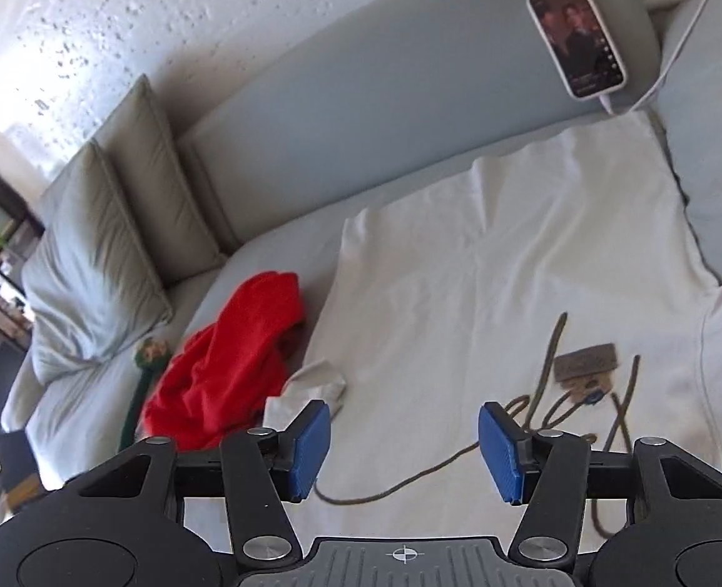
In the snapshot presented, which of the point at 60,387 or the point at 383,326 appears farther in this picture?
the point at 60,387

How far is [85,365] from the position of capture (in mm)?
1135

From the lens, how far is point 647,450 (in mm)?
77

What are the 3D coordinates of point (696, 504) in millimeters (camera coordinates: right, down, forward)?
(54, 34, 56)

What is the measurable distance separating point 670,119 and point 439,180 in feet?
1.030

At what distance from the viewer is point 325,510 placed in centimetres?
33.9

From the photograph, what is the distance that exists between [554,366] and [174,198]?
0.850 metres

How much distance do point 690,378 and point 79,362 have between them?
136.6 centimetres

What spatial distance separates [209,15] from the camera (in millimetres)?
766

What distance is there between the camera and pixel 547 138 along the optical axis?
52.6 cm

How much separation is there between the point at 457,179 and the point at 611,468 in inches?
20.76

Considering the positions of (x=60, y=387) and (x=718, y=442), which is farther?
(x=60, y=387)

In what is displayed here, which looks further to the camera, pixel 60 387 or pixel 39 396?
pixel 39 396

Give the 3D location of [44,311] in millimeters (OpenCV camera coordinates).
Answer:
(-1016, 48, 1238)

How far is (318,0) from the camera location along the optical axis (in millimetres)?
696

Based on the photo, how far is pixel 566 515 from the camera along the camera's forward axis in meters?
0.061

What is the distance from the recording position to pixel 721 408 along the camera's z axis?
0.665 feet

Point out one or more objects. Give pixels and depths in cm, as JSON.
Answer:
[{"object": "sofa", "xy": [400, 76], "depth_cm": 63.0}]
